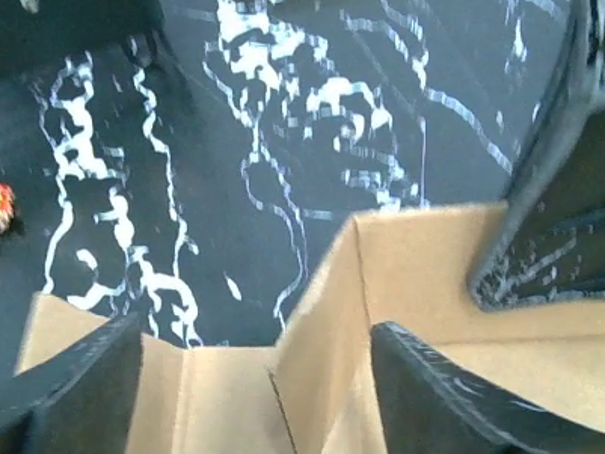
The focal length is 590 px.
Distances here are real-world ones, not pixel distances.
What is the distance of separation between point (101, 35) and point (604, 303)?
25.5 centimetres

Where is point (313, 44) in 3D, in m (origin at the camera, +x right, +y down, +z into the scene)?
(0.005, -0.096, 0.317)

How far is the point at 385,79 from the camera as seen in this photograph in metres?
0.29

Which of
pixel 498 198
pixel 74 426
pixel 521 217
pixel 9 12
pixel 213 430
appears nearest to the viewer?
pixel 74 426

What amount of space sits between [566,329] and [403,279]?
0.195ft

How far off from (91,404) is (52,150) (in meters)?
0.22

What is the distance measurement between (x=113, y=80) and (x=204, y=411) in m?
0.20

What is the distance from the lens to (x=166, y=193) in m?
0.27

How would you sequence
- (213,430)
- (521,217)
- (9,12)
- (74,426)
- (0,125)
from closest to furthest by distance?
(74,426) < (521,217) < (213,430) < (9,12) < (0,125)

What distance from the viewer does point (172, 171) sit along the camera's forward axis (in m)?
0.27

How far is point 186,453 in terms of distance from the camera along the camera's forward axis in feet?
0.62

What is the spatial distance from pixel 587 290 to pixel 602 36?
7.7cm

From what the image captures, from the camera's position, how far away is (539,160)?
150 millimetres

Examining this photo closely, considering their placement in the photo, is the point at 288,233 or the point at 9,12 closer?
the point at 288,233

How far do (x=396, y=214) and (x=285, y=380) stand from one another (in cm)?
5.7

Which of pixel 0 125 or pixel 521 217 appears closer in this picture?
pixel 521 217

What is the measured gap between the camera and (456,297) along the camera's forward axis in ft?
0.62

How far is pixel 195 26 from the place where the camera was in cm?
34.1

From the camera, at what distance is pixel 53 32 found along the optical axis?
286mm

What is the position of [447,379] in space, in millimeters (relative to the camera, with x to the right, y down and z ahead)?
(26, 28, 107)

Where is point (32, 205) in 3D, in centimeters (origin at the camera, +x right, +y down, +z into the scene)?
(-12.9, -1.0, 27.3)

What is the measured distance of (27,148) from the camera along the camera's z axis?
297 millimetres

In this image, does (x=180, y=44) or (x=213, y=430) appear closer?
(x=213, y=430)
